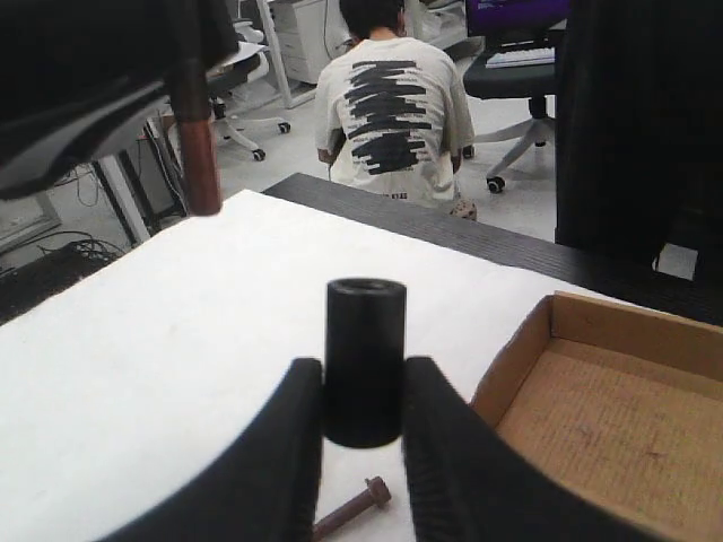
To fit around the sleeve, the fingers should spread 0.7 inches.
At its longest, the sleeve measures roughly 1.4 inches.
The depth of the sleeve is 4.4 inches.
